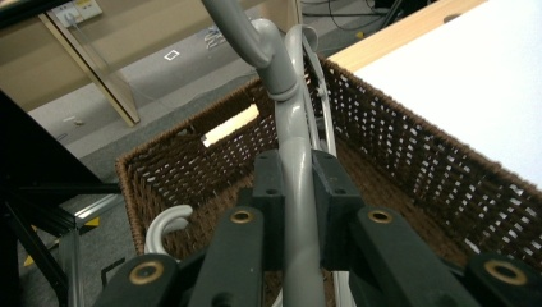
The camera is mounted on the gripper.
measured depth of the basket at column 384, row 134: 11.6 in
